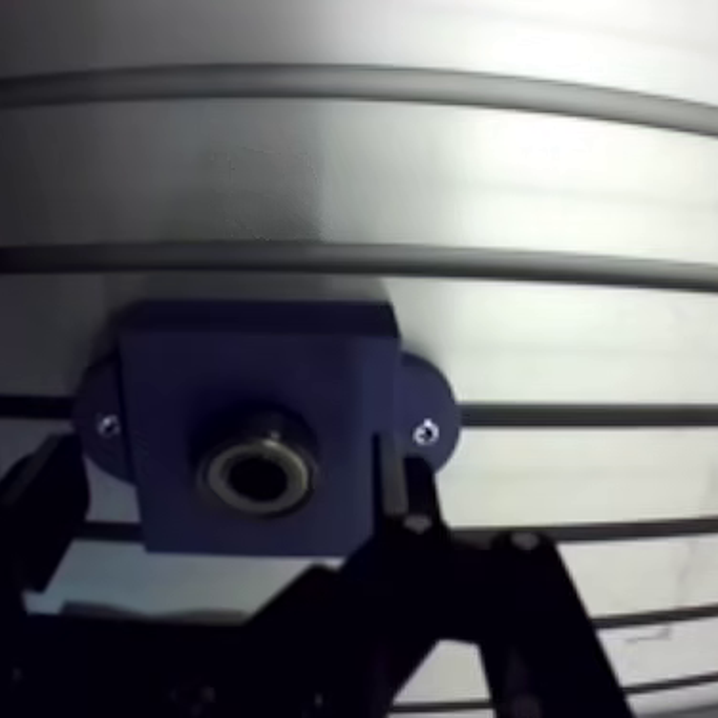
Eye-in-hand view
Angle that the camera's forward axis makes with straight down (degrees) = 26
